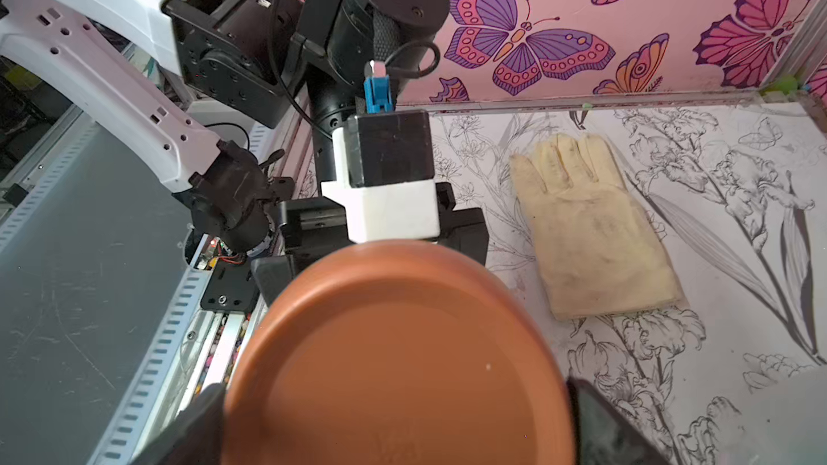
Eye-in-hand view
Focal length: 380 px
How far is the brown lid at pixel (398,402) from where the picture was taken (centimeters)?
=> about 8 cm
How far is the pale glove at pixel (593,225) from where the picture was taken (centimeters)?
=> about 46 cm
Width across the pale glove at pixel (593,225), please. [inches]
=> about 5 in
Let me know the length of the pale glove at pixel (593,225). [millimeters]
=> about 238 mm
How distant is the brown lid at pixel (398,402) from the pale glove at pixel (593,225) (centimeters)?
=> about 45 cm
